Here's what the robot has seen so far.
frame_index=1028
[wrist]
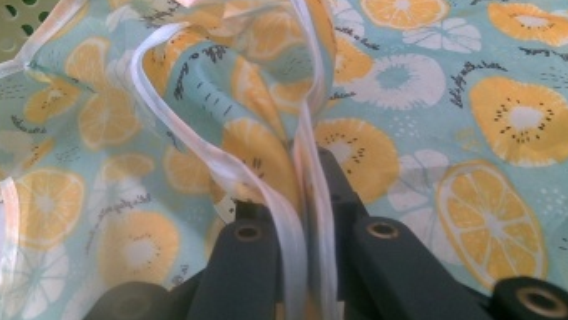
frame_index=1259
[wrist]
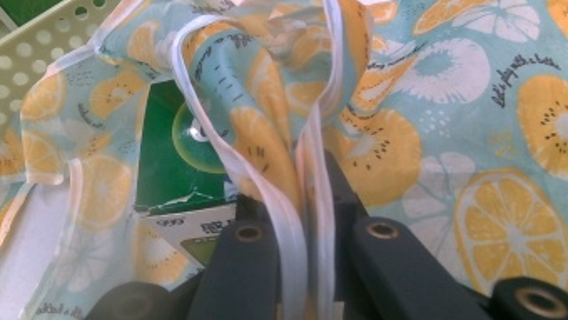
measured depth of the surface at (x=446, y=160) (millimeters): 174
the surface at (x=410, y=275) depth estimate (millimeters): 61
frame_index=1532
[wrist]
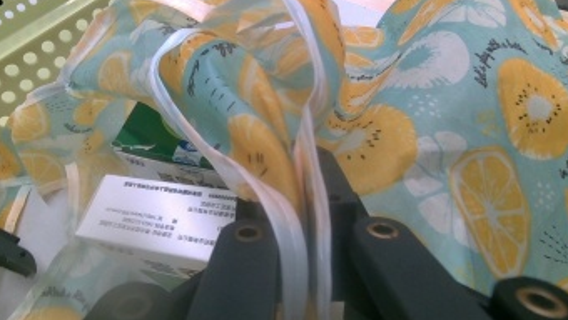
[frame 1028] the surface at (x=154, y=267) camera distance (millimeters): 177
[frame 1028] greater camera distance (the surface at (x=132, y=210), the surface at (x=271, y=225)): surface at (x=132, y=210)
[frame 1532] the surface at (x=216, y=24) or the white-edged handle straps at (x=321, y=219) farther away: surface at (x=216, y=24)
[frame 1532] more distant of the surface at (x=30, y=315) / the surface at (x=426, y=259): surface at (x=30, y=315)
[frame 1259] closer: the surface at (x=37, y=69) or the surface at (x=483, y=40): surface at (x=483, y=40)
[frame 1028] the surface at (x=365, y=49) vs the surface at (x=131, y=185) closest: surface at (x=131, y=185)
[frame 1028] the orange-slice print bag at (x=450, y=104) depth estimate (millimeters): 207
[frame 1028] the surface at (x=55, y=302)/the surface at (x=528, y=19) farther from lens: surface at (x=528, y=19)
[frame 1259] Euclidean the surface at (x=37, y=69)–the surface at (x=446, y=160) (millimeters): 261
